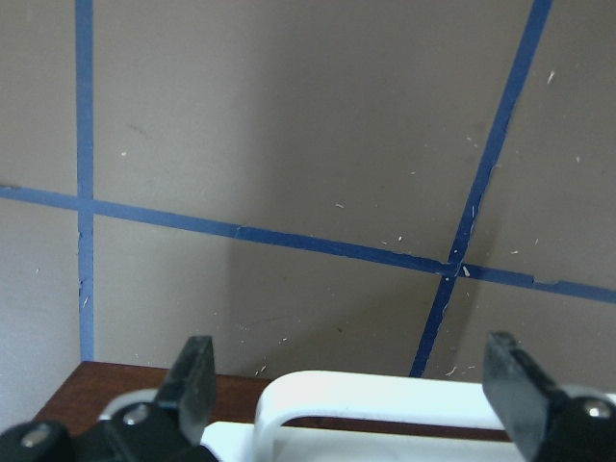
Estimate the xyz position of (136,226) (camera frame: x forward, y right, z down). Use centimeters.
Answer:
(28.8, -11.5, -0.2)

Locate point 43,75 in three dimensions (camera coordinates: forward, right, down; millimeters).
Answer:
(255, -155, -88)

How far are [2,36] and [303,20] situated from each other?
0.551 feet

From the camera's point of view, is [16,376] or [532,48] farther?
[16,376]

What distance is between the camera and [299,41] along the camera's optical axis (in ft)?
0.81

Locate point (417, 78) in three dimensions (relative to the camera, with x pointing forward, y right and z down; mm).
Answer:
(250, 57, -84)

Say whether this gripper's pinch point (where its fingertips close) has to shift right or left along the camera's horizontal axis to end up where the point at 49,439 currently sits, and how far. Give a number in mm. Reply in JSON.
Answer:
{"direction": "left", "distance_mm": 65}

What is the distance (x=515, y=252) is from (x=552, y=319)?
0.06 meters

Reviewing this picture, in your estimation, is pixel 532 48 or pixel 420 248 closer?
pixel 532 48

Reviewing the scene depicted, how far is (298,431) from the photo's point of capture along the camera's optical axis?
186 millimetres

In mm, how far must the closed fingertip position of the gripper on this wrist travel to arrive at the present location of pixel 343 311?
148

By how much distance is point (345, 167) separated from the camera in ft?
0.89

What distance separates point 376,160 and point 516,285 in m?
0.13

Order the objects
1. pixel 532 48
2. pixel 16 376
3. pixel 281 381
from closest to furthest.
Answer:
pixel 281 381, pixel 532 48, pixel 16 376

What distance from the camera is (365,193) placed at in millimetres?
276

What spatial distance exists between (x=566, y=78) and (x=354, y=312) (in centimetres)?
18.9

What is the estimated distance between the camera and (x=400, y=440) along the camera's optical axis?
184 mm

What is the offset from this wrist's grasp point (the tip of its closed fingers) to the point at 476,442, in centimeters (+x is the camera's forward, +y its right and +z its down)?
(3.8, 5.9, 5.4)

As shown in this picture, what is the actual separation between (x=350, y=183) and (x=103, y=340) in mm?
209

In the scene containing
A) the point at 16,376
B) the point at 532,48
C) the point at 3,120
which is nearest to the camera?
the point at 532,48

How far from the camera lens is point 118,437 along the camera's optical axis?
3.53 inches

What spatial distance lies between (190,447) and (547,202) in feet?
0.85

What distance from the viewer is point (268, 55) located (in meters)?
0.25

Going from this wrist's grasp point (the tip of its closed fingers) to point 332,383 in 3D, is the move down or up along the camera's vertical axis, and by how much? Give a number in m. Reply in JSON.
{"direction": "down", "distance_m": 0.025}

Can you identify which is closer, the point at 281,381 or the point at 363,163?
the point at 281,381

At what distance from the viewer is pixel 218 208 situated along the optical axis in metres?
0.28

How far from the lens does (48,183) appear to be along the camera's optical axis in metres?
0.28
